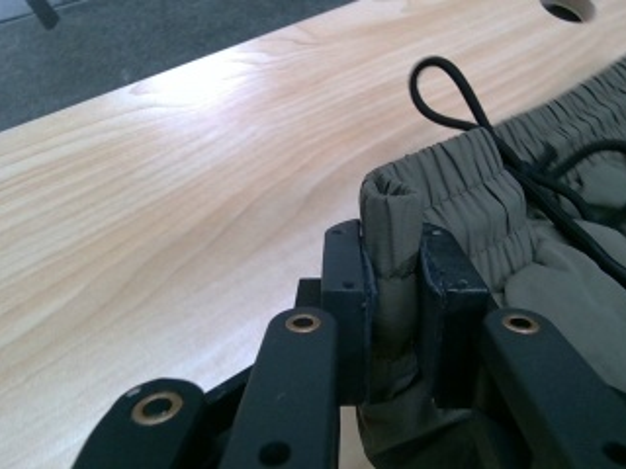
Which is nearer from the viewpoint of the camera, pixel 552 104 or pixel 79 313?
pixel 79 313

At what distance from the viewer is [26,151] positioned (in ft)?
0.83

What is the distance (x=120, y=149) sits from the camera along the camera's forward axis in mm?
255

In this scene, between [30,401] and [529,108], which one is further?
[529,108]

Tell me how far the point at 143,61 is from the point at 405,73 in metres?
1.17

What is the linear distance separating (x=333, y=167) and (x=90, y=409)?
17.1 centimetres

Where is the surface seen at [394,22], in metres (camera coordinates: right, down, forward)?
(0.062, -0.162, 0.318)

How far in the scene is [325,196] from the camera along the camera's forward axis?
245 millimetres

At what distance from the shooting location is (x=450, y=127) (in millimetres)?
272

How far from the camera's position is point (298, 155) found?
0.26 m

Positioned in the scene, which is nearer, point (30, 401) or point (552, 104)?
point (30, 401)

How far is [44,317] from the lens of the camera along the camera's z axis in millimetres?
210

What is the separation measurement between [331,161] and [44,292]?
0.16 m

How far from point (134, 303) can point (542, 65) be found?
12.48 inches

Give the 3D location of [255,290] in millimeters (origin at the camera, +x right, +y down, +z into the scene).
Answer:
(-29, 28, 219)

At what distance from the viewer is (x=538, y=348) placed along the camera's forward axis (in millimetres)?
61

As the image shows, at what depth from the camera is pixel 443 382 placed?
0.08 meters

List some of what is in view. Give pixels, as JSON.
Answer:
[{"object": "elastic waistband", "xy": [390, 210]}]
